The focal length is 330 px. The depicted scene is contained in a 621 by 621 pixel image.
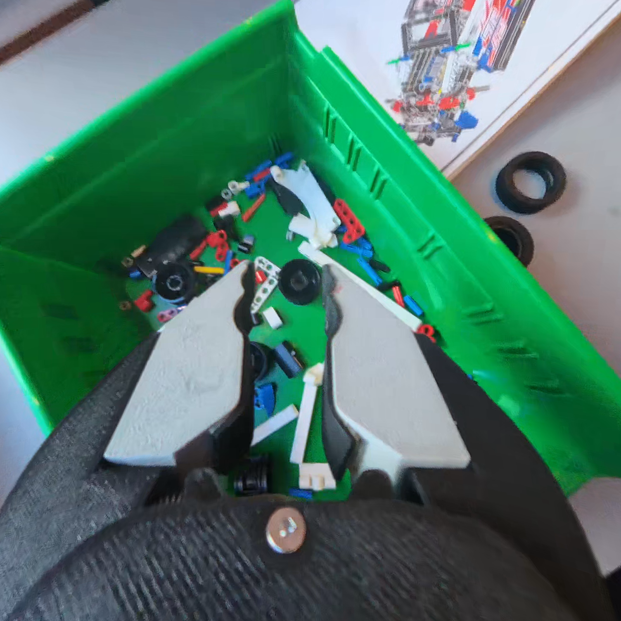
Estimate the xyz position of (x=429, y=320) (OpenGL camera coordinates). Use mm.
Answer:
(83, -6, -242)

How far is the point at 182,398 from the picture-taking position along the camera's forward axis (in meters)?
0.074

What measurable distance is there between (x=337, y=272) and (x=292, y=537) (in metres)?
0.086

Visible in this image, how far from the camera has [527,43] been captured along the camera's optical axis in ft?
0.790

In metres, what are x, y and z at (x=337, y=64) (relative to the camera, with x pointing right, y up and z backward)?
(0.013, 0.121, -0.159)

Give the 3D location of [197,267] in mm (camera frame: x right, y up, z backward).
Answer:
(-87, 34, -247)

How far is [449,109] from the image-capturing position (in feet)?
0.822

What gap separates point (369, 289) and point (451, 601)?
202 mm

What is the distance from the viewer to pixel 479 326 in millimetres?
195

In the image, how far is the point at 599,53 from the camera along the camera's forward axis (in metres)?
0.268

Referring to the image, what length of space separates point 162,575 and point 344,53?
12.83 inches

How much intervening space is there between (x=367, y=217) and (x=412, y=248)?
0.140 ft

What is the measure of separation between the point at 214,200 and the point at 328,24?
0.172 meters

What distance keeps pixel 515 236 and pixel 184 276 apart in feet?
0.771

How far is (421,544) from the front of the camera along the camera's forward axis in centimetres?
5.1

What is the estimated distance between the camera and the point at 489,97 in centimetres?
24.7

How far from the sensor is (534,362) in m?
0.173

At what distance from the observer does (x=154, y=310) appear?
24.9cm
